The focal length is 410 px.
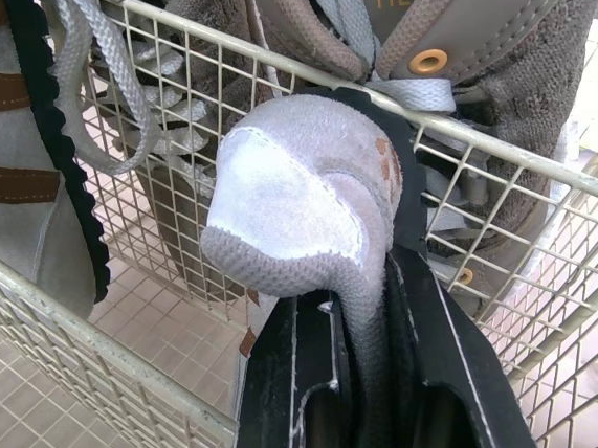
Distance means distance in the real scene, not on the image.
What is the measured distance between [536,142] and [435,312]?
8.0 cm

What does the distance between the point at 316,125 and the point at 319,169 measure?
0.040 feet

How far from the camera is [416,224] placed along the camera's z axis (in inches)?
4.20

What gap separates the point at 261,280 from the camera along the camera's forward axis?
0.066 metres

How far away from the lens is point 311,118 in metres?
0.080

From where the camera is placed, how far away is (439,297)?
0.068 metres

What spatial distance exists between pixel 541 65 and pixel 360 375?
0.089m

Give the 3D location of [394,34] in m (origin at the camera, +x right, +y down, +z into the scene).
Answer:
(0.023, -0.046, 0.097)

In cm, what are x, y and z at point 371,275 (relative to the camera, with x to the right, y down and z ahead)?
(1.2, 0.8, 6.8)

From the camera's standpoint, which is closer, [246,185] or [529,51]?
[246,185]

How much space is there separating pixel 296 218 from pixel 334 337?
19mm

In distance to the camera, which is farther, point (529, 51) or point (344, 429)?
point (529, 51)

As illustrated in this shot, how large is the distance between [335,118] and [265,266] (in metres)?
0.036

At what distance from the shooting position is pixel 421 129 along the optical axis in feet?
0.366

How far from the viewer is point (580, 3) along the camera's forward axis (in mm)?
89

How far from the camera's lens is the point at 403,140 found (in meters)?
0.108

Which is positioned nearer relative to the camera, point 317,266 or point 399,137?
point 317,266

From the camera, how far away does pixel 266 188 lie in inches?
2.69

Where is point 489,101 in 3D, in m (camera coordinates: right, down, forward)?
(0.053, -0.034, 0.112)

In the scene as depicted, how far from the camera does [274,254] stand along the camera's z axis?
0.064m
